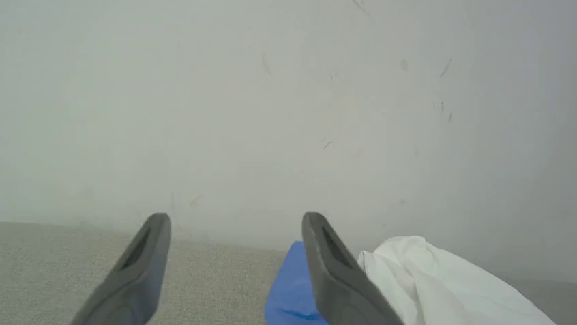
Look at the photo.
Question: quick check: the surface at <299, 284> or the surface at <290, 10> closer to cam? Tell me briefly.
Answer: The surface at <299, 284>, by the look of it.

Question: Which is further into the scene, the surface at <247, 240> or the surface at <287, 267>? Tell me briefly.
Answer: The surface at <247, 240>.

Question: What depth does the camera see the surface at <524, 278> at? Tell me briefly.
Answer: Roughly 70 cm from the viewpoint.

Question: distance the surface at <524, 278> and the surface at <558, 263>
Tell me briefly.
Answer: My estimate is 7 cm.

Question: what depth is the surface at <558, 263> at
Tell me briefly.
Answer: About 70 cm.

